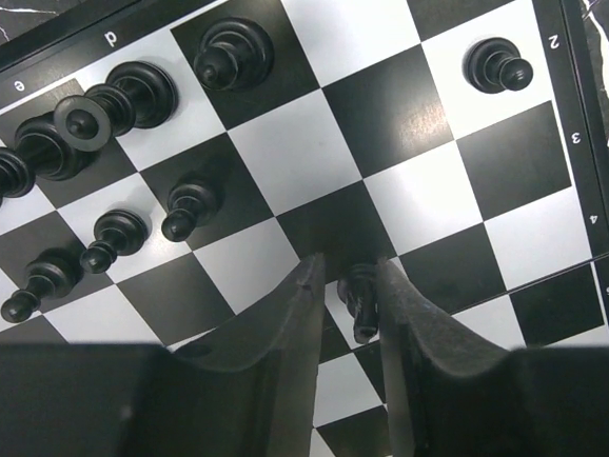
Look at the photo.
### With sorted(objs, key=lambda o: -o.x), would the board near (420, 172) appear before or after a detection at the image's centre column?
before

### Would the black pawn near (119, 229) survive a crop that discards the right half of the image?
yes

